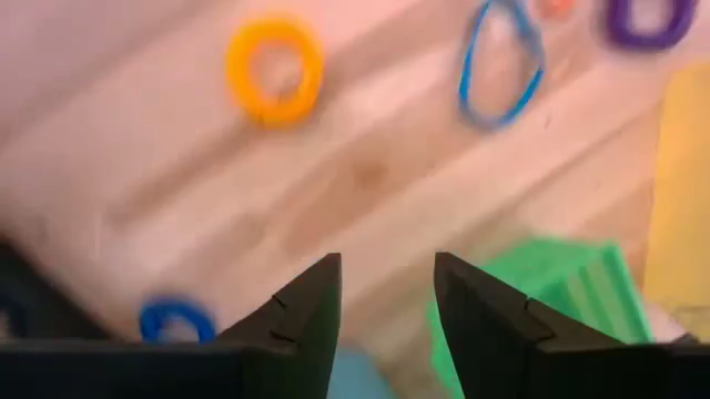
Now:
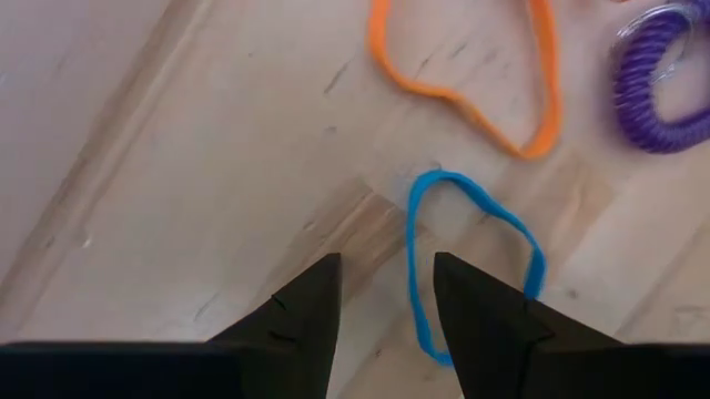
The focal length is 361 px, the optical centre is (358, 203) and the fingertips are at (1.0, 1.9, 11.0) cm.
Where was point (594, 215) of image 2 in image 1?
[574, 76]
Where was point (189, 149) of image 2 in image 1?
out of view
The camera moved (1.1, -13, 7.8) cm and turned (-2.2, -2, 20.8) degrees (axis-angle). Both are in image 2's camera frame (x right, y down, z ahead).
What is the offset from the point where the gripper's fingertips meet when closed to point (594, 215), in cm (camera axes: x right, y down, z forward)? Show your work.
In image 1: (574, 76)
Lens distortion: small
Without the rotation = (574, 76) rotated by (2.2, 2, -20.8) degrees = (531, -16)
Shift in y = -16 - 215 = -231 px
Pixels from centre = -16 - 203 = -219 px
Depth = (focal length × move down - pixels from centre × move ahead) / shift = (361 × (-13) - (-219) × 7.8) / (-231) = (-4693 - (-1708.2)) / (-231) = -2984.8 / (-231) = 12.9 cm
Right of the camera = (x - centre x) × depth / focal length = (594 - 358) × 12.9 / 361 = 8.4 cm
Down from the camera = (y - centre y) × depth / focal length = (215 - 203) × 12.9 / 361 = 0.4 cm
Offset = (right, down, depth) - fingertips = (8.4, 0.4, 12.9) - (1.0, 1.9, 11.0) = (7.4, -1.5, 1.9) cm
Between the fingers? no
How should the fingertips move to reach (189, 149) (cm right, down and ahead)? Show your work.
In image 1: out of view, so can't triangulate
Estimated depth ≈ 9.4 cm
Right of the camera = (x - centre x) × depth / focal length = (189 - 358) × 9.4 / 361 = -4.4 cm
Down from the camera = (y - centre y) × depth / focal length = (149 - 203) × 9.4 / 361 = -1.4 cm
Offset = (right, down, depth) - fingertips = (-4.4, -1.4, 9.4) - (1.0, 1.9, 11.0) = (-5.4, -3.3, -1.6) cm
Between the fingers? no
